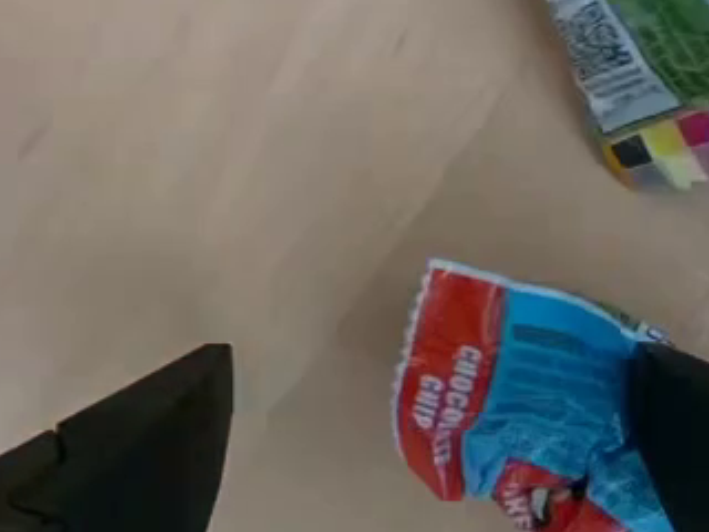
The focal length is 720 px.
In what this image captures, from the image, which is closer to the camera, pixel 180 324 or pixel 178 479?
pixel 178 479

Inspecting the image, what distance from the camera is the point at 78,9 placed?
0.106m

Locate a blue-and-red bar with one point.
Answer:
(517, 426)

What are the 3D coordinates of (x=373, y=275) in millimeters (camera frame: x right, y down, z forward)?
(3, 2, 114)

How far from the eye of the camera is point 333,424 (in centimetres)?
11.7

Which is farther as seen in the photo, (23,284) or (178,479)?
(23,284)

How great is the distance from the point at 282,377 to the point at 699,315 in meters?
0.069

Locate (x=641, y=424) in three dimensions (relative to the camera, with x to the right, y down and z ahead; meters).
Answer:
(0.040, 0.022, 0.100)

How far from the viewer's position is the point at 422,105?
111 mm

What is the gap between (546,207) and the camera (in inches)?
4.51

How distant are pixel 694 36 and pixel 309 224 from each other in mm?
60

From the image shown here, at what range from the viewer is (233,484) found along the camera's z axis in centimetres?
11.7

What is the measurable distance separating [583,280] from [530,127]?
26mm

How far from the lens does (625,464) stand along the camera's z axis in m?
0.101

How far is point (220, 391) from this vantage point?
0.332 ft

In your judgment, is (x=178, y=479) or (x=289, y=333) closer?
(x=178, y=479)

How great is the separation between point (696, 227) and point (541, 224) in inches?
1.01

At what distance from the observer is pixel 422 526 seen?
12.0 cm
